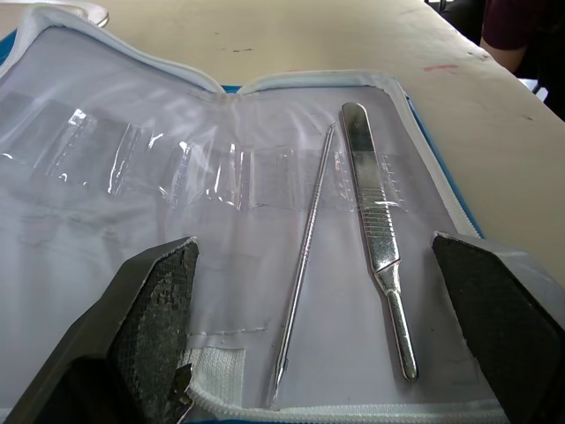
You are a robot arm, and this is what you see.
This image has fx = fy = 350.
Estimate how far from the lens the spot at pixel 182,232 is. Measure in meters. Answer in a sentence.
The z-distance from the camera to the spot at pixel 182,232 is 0.108 meters.
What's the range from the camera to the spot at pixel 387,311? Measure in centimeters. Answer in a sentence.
The spot at pixel 387,311 is at a depth of 9.0 centimeters.
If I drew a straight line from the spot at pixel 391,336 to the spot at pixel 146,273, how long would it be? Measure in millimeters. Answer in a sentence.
distance from the spot at pixel 391,336 to the spot at pixel 146,273 is roughly 59 millimeters
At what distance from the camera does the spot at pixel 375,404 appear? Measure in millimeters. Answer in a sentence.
The spot at pixel 375,404 lies at roughly 74 millimeters from the camera.
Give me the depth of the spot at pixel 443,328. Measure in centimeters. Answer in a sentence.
The distance between the lens and the spot at pixel 443,328 is 8.6 centimeters.
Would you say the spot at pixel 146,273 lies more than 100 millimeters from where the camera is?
no
